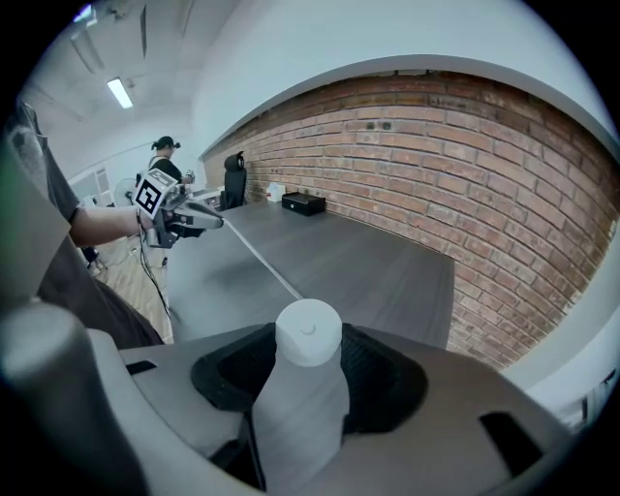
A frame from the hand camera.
The spot at pixel (230, 127) — depth?
[a] 108.2 cm
[b] 58.5 cm
=> a
camera to the spot at pixel (412, 165) distance pls
[a] 18.5 cm
[b] 29.1 cm
[c] 11.8 cm
[d] 45.6 cm
=> d
ok so the spot at pixel (270, 119) and the spot at pixel (311, 232), which one is further away from the camera in this shot
[a] the spot at pixel (270, 119)
[b] the spot at pixel (311, 232)
=> a
